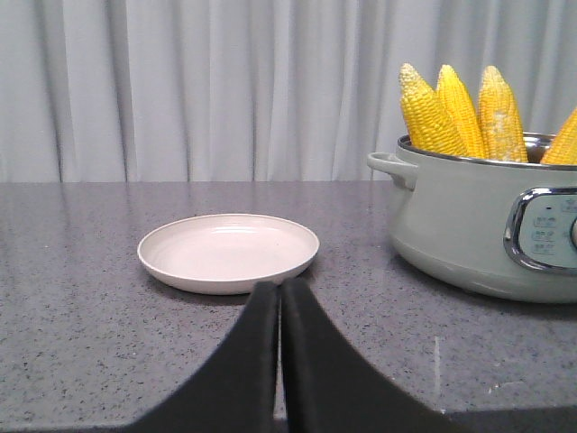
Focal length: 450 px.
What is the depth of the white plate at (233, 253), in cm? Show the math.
True size ≈ 18.5 cm
Edge pixels: (138, 253), (315, 253)
Size in the image = 315 - 138 = 177 px
Depth = focal length * true size / size in the image = 450 * 18.5 / 177 = 47.0 cm
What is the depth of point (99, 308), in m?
0.407
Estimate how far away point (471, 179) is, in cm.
39.0
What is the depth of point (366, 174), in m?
0.905
